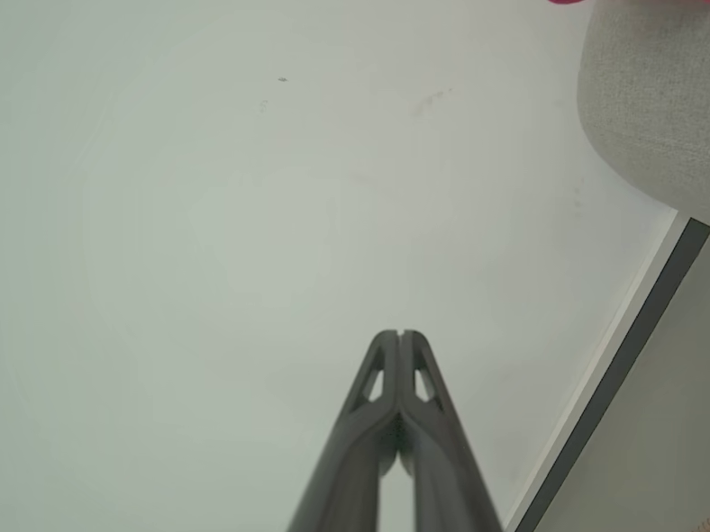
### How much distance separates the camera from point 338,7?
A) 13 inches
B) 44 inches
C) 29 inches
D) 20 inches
D

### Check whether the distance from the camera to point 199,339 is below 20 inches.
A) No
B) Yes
A

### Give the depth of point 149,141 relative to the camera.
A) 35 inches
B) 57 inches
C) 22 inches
C

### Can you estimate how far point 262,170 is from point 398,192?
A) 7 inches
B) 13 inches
A

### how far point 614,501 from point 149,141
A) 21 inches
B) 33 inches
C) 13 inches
B

